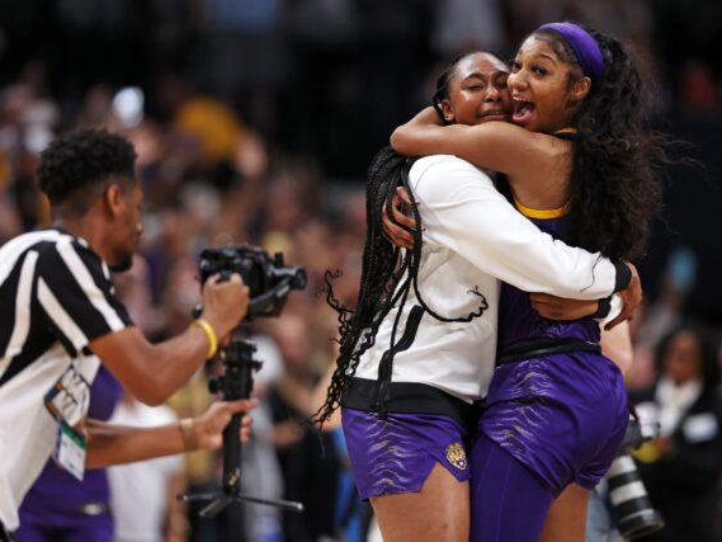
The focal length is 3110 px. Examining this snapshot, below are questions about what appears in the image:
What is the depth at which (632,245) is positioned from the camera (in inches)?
358

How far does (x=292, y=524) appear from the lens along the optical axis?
1825 centimetres

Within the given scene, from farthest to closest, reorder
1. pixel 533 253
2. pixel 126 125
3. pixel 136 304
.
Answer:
pixel 126 125, pixel 136 304, pixel 533 253

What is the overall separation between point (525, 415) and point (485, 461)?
0.18 m

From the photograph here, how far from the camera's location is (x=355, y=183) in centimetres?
2733

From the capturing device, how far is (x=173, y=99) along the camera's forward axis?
25.5 meters

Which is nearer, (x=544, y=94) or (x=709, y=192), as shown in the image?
(x=544, y=94)

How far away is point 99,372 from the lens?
12448 millimetres

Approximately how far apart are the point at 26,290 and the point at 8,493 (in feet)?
2.15

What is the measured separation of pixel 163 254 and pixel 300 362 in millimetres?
2530

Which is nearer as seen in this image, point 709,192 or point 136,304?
point 136,304

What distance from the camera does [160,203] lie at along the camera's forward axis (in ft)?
73.2

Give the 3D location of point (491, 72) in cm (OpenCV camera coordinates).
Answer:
(38, -58, 916)

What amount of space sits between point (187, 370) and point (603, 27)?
18160 millimetres

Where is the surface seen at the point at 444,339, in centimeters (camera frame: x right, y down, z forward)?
(24, 20, 887)

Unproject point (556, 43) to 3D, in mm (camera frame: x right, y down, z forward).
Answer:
(560, -651, 8921)

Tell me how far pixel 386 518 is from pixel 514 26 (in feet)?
66.8

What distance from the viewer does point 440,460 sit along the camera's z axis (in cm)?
866

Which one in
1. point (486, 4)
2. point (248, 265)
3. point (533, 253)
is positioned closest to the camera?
point (533, 253)

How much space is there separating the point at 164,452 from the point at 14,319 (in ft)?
3.50

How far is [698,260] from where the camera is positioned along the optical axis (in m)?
25.3

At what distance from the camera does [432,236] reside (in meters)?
8.85

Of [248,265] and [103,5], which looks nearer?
[248,265]
